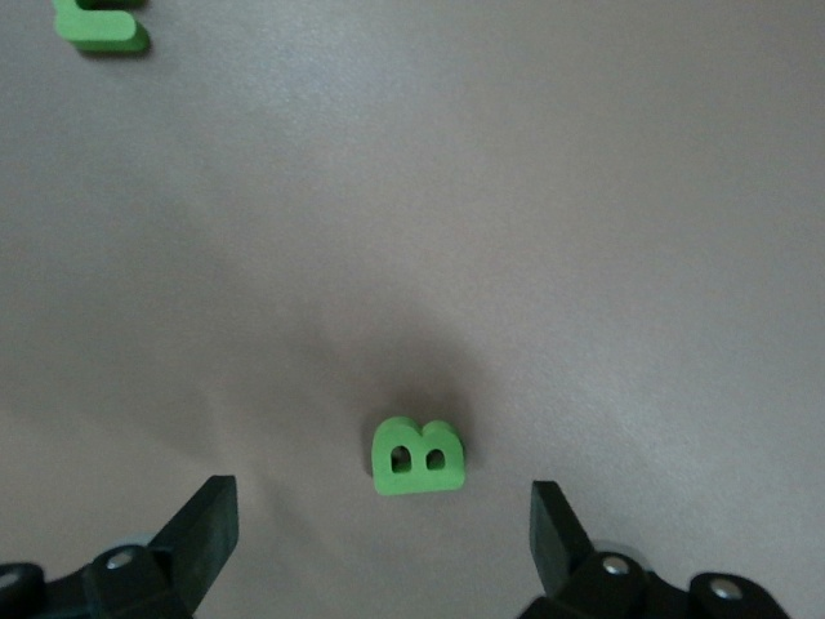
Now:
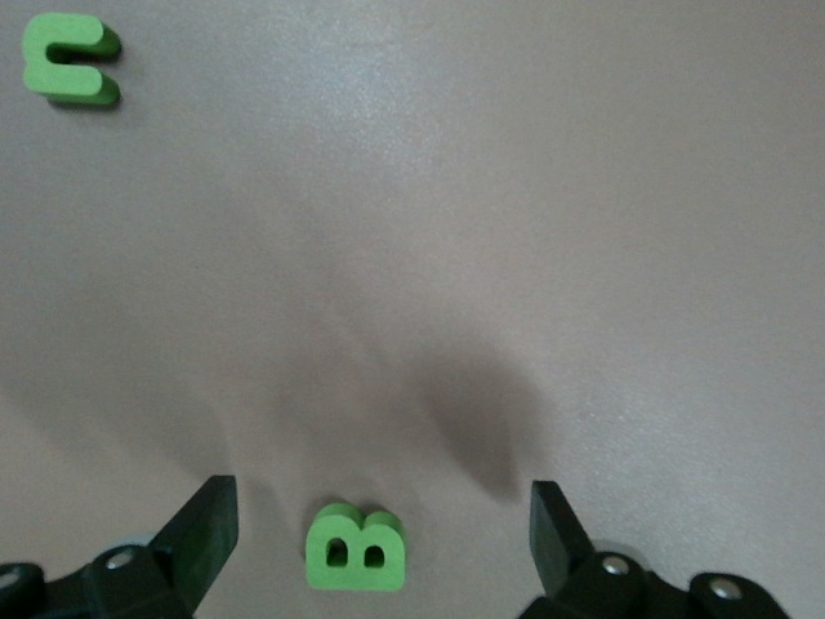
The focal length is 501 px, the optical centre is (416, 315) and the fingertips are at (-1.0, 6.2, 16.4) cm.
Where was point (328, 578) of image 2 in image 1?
[394, 484]
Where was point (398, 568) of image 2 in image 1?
[458, 467]
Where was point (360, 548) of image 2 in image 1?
[422, 453]
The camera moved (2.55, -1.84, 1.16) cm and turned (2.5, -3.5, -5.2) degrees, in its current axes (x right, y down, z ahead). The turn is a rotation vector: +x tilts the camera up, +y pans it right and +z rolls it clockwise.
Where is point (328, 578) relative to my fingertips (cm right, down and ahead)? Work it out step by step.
In image 1: (394, 484)
Lens distortion: small
Without the rotation = (394, 484) rotated by (-2.5, 3.5, 5.2) degrees = (408, 507)
Shift in x = 408 − 328 = 80 px
Pixels from centre = 408 − 416 = -8 px
Depth = (focal length × move right − pixels from centre × move ahead) ÷ shift = (501 × 2.55 − (-8) × 1.16) ÷ 80 = (1277.55 − (-9.28)) ÷ 80 = 1286.83 ÷ 80 = 16.1 cm
Right of the camera = (x − centre x) × depth ÷ focal length = (328 − 416) × 16.1 ÷ 501 = -2.8 cm
Down from the camera = (y − centre y) × depth ÷ focal length = (578 − 315) × 16.1 ÷ 501 = 8.5 cm
From the fingertips = (right, down, depth) − fingertips = (-2.8, 8.5, 16.1) − (-1.0, 6.2, 16.4) = (-1.8, 2.3, -0.3) cm
Would the fingertips close on that exact spot? no
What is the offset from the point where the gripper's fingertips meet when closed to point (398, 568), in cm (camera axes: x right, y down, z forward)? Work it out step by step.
In image 1: (458, 467)
Lens distortion: small
Without the rotation = (458, 467) rotated by (-2.5, 3.5, 5.2) degrees = (475, 497)
Shift in x = 475 − 398 = 77 px
Pixels from centre = 475 − 416 = 59 px
Depth = (focal length × move right − pixels from centre × move ahead) ÷ shift = (501 × 2.55 − 59 × 1.16) ÷ 77 = (1277.55 − 68.44) ÷ 77 = 1209.11 ÷ 77 = 15.7 cm
Right of the camera = (x − centre x) × depth ÷ focal length = (398 − 416) × 15.7 ÷ 501 = -0.6 cm
Down from the camera = (y − centre y) × depth ÷ focal length = (568 − 315) × 15.7 ÷ 501 = 7.9 cm
From the fingertips = (right, down, depth) − fingertips = (-0.6, 7.9, 15.7) − (-1.0, 6.2, 16.4) = (0.4, 1.7, -0.7) cm
Would the fingertips close on that exact spot? maybe
